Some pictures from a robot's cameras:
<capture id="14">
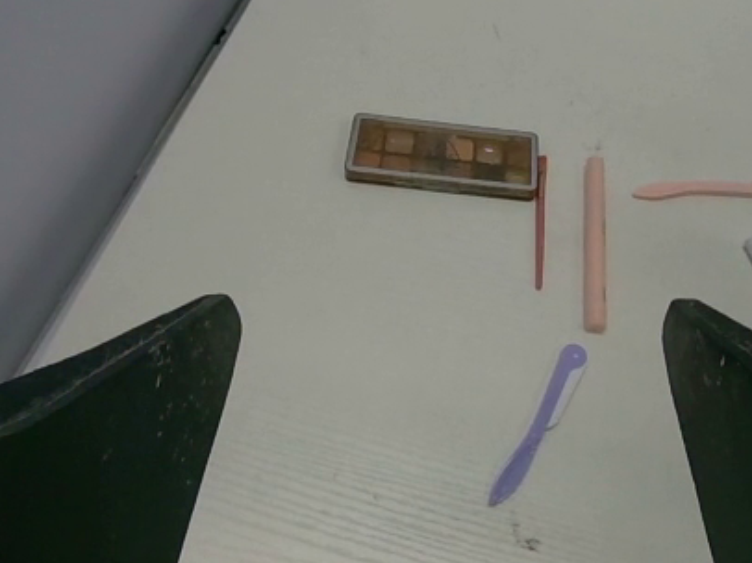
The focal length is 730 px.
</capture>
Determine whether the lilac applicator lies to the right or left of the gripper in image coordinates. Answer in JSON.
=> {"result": "right"}
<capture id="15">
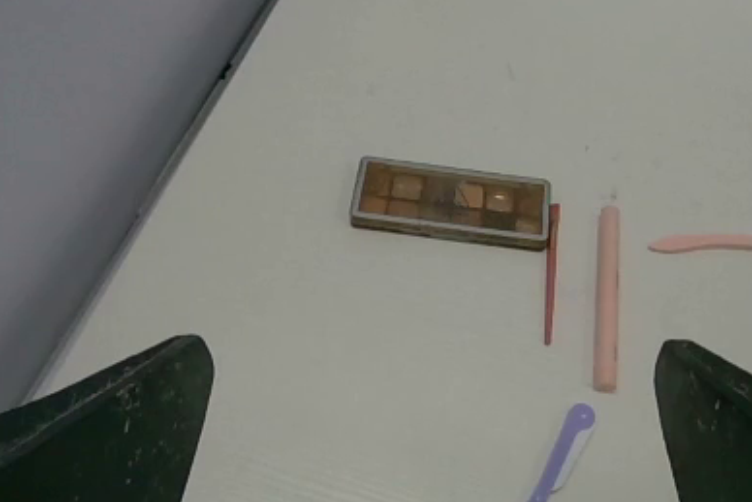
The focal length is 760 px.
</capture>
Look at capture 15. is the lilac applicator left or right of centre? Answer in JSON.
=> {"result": "right"}
